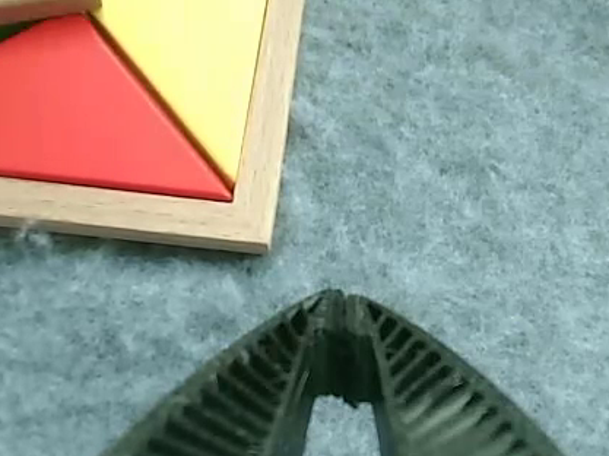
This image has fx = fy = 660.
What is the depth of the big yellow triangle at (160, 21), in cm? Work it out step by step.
Actual span ≈ 4.1 cm
Opposite edges: (100, 11), (258, 39)
Span in the image = sqrt((258 - 100)^2 + (39 - 11)^2) = 160 px
Distance = focal length * actual span / span in the image = 660 * 4.1 / 160 = 16.9 cm
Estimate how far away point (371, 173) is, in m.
0.179
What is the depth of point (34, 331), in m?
0.150
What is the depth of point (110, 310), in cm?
15.4
